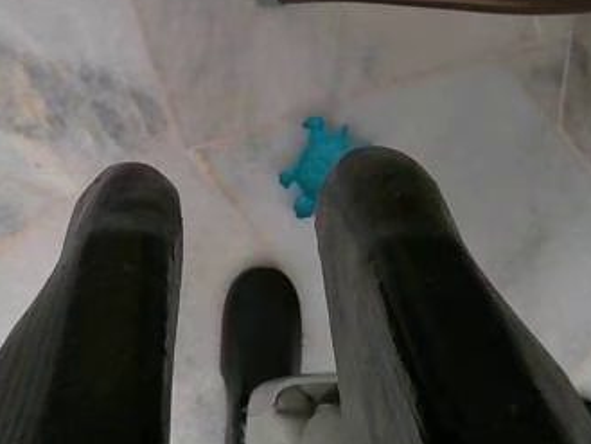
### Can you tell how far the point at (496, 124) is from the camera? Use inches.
27.5 in

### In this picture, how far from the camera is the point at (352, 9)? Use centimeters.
67.7 cm

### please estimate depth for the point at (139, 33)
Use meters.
0.648 m

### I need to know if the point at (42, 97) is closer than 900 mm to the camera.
Yes

